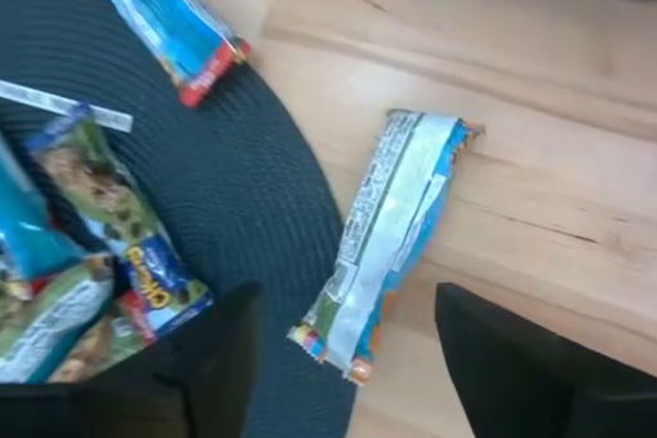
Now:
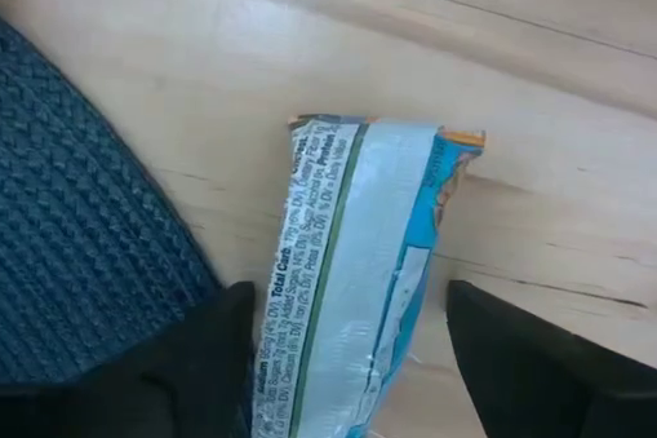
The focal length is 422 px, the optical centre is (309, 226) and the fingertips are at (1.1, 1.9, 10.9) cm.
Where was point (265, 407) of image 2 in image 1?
[346, 243]
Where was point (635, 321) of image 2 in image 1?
[590, 251]
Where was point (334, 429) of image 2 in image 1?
[380, 264]
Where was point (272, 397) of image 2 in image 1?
[352, 238]
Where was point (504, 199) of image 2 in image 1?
[499, 168]
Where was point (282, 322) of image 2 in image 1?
[365, 201]
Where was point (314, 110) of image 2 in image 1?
[397, 112]
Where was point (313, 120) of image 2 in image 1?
[397, 111]
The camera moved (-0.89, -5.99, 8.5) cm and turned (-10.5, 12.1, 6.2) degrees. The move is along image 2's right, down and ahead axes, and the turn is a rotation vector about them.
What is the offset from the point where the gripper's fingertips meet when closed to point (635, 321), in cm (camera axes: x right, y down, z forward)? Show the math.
Match in image 1: (590, 251)
Lens distortion: small
Corrected for the turn = (590, 251) rotated by (10.5, -12.1, -6.2) degrees = (475, 151)
Disparity in y = 151 − 321 = -170 px
Pixels from centre = 151 − 226 = -75 px
Depth = (focal length × move down − pixels from centre × move ahead) ÷ disparity = (422 × (-5.99) − (-75) × 8.5) ÷ (-170) = (-2527.78 − (-637.5)) ÷ (-170) = -1890.28 ÷ (-170) = 11.1 cm
Right of the camera = (x − centre x) × depth ÷ focal length = (635 − 309) × 11.1 ÷ 422 = 8.6 cm
Down from the camera = (y − centre y) × depth ÷ focal length = (321 − 226) × 11.1 ÷ 422 = 2.5 cm
Offset = (right, down, depth) − fingertips = (8.6, 2.5, 11.1) − (1.1, 1.9, 10.9) = (7.5, 0.6, 0.2) cm
Between the fingers? no
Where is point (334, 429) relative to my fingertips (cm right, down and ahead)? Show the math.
Match in image 1: (380, 264)
Lens distortion: small
Corrected for the turn = (380, 264) rotated by (10.5, -12.1, -6.2) degrees = (290, 183)
Disparity in y = 183 − 429 = -246 px
Pixels from centre = 183 − 226 = -43 px
Depth = (focal length × move down − pixels from centre × move ahead) ÷ disparity = (422 × (-5.99) − (-43) × 8.5) ÷ (-246) = (-2527.78 − (-365.5)) ÷ (-246) = -2162.28 ÷ (-246) = 8.8 cm
Right of the camera = (x − centre x) × depth ÷ focal length = (334 − 309) × 8.8 ÷ 422 = 0.5 cm
Down from the camera = (y − centre y) × depth ÷ focal length = (429 − 226) × 8.8 ÷ 422 = 4.2 cm
Offset = (right, down, depth) − fingertips = (0.5, 4.2, 8.8) − (1.1, 1.9, 10.9) = (-0.6, 2.3, -2.1) cm
Between the fingers? maybe
